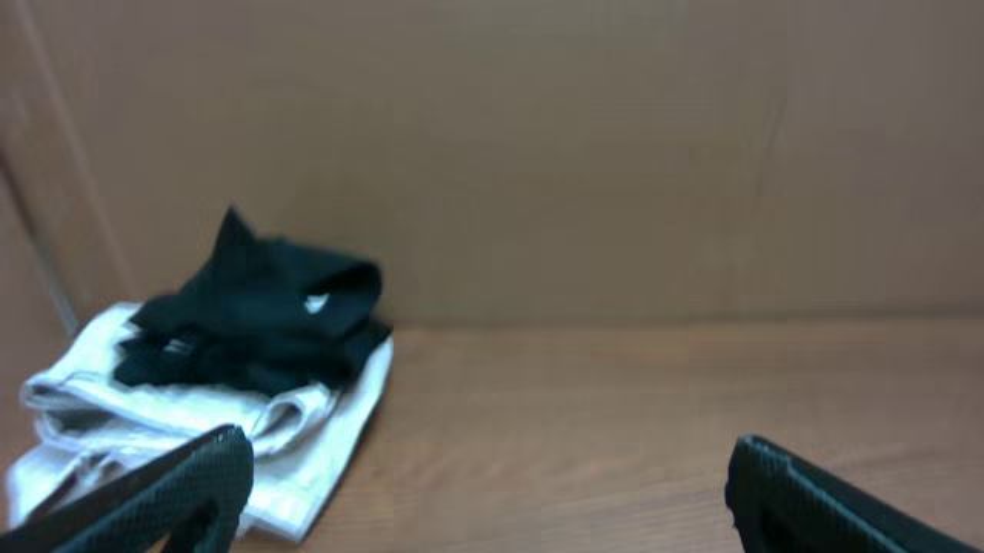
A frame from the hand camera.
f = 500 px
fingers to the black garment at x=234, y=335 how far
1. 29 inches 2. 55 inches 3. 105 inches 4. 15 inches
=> 4. 15 inches
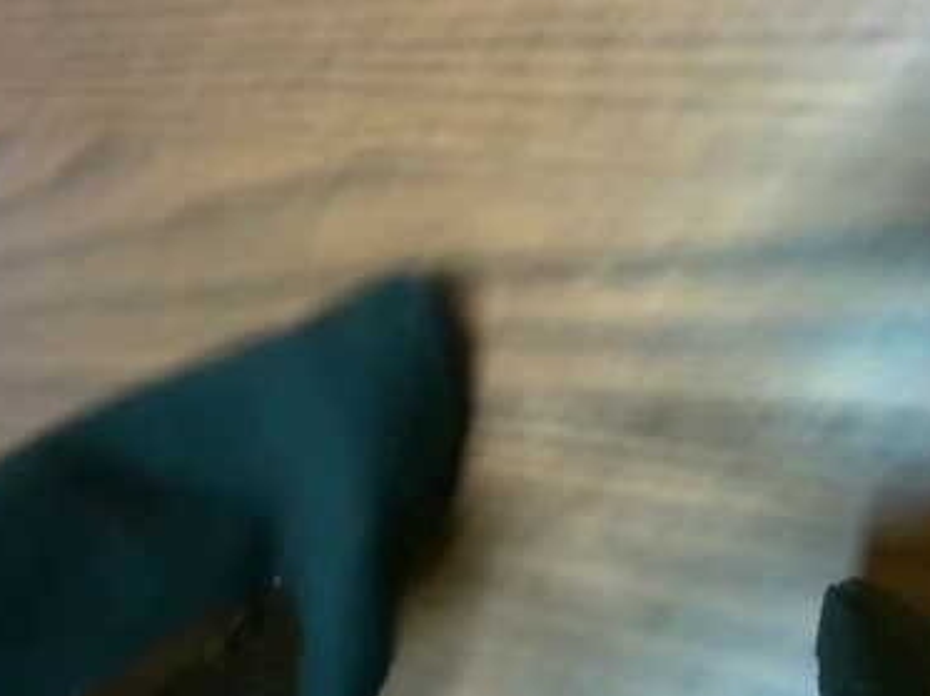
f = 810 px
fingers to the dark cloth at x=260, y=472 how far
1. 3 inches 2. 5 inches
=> 1. 3 inches
